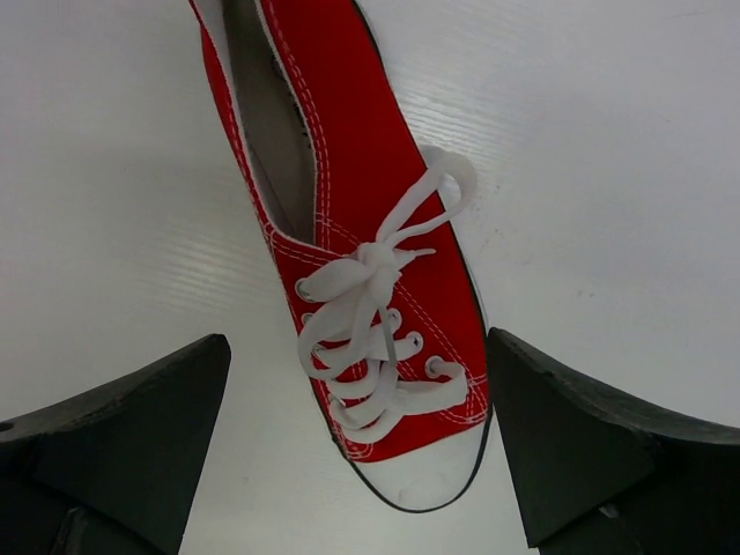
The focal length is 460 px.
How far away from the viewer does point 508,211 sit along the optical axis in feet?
0.688

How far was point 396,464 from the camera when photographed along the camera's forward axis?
26.5cm

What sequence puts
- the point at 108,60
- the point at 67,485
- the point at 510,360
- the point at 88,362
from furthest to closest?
1. the point at 88,362
2. the point at 108,60
3. the point at 510,360
4. the point at 67,485

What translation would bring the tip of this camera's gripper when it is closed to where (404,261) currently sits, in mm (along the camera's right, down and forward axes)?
(18, -27, 35)

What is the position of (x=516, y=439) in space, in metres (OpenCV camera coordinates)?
(0.037, 0.041, 0.117)

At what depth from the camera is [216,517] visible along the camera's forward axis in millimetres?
277

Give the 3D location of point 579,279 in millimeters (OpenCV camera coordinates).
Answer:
(102, -1, 224)

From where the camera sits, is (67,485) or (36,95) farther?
(36,95)

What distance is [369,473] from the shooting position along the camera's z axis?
267 mm

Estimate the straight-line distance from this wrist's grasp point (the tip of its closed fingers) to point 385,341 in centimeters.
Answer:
2.9

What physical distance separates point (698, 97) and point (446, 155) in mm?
112

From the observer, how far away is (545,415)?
9.7 cm

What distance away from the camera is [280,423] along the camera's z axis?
0.825 feet

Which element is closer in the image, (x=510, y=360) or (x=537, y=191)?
(x=510, y=360)

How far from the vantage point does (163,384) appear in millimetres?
102

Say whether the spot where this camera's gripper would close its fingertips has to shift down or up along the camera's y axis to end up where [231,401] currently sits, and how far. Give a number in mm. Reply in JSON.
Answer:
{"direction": "down", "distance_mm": 46}

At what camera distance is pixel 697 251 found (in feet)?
0.724

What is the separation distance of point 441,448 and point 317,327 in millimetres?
139

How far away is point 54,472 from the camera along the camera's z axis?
2.66 inches

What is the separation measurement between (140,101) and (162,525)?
0.536ft

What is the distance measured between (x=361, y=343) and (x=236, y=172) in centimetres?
9.5

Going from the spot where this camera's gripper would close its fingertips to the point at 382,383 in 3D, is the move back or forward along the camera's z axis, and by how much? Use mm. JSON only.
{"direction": "forward", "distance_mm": 36}

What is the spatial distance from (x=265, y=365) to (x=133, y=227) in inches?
3.62

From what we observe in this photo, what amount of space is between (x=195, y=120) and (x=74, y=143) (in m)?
0.054

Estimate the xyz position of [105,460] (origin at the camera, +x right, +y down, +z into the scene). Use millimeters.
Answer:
(-47, 32, 80)

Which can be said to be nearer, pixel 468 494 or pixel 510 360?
pixel 510 360

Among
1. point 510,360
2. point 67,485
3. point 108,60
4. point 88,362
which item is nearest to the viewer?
point 67,485
